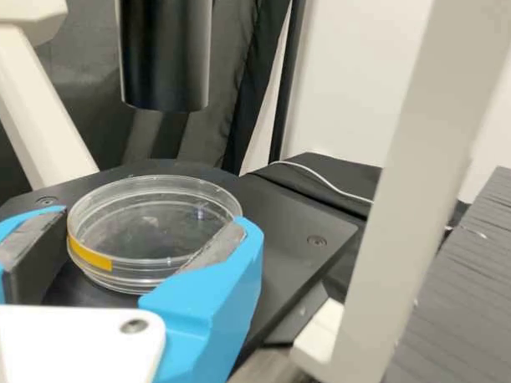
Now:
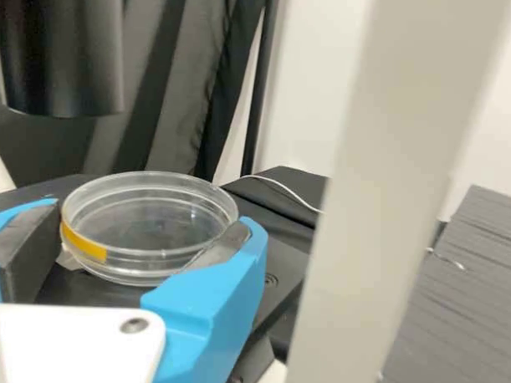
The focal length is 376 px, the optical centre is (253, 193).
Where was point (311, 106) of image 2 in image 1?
[338, 94]
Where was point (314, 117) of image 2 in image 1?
[341, 105]
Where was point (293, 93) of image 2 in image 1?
[320, 81]
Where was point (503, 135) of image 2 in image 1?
out of view
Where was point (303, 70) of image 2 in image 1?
[330, 59]
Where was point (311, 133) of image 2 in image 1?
[338, 120]
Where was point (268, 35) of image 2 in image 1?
[297, 25]
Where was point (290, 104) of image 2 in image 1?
[317, 93]
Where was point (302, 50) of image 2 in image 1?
[330, 39]
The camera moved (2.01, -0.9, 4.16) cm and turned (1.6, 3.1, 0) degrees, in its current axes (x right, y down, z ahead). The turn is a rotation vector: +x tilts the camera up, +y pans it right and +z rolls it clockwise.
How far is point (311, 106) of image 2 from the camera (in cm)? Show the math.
In image 1: (338, 94)
Lens distortion: small
With the camera's turn undone = (338, 94) rotated by (-1.6, -3.1, 0) degrees = (316, 106)
Shift in x = 316 − 311 = 5 px, too small to triangulate
Depth ≈ 88.5 cm
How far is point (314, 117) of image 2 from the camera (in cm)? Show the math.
In image 1: (341, 105)
Lens distortion: small
With the camera's turn undone = (341, 105) rotated by (-1.6, -3.1, 0) degrees = (319, 117)
Shift in x = 319 − 314 = 5 px, too small to triangulate
Depth ≈ 88.9 cm
